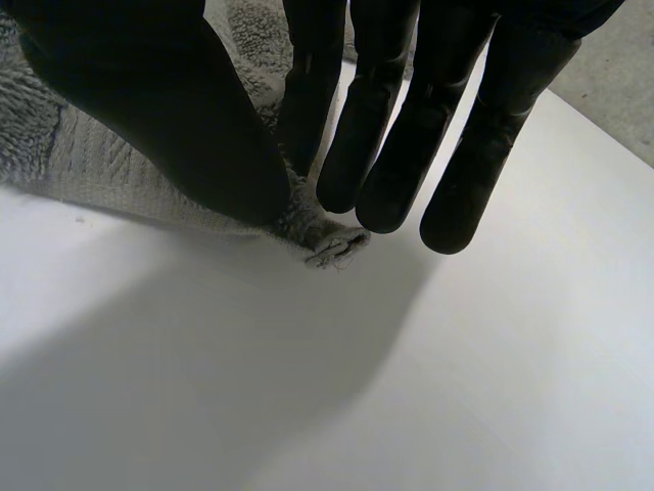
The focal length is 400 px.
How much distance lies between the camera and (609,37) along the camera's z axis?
487 mm

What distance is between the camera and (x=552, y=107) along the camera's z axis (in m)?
0.492

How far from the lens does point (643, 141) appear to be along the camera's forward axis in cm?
51.0

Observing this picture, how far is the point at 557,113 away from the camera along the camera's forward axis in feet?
1.605

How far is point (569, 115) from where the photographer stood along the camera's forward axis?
503mm

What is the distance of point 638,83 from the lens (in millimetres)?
490

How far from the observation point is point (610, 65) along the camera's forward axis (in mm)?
498

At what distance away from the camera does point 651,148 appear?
1.667ft

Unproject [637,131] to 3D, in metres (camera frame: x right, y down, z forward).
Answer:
(0.401, -0.142, 0.510)

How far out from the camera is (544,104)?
48.7 centimetres
